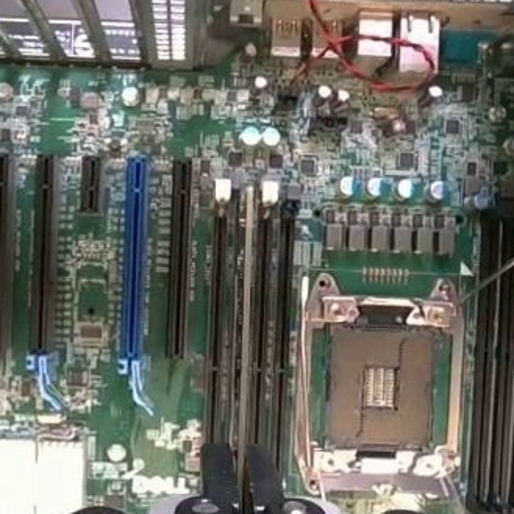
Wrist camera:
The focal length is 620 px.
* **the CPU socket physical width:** 8 cm.
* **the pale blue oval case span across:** Not in the image.
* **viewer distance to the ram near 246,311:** 28 cm.
